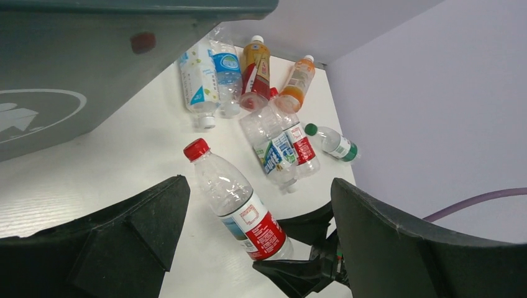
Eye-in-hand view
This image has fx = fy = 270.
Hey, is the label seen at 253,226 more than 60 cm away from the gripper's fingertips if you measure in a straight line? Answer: Nope.
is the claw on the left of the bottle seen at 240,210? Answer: Nope.
